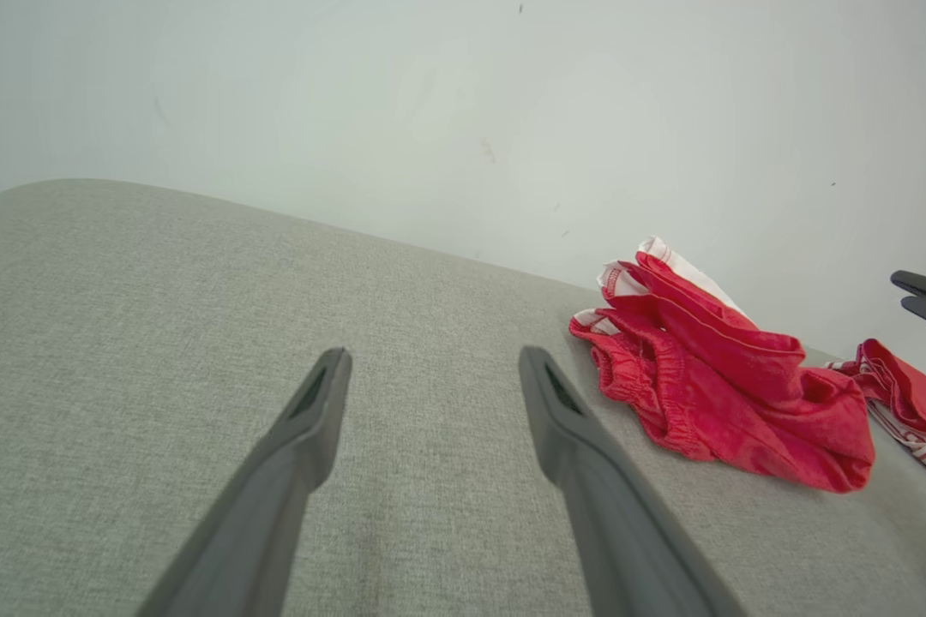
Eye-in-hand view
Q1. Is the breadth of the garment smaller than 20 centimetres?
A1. yes

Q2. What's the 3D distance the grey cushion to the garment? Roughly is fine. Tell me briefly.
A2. Close to 35 centimetres.

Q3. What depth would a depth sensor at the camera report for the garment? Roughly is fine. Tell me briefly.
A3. Around 25 centimetres.

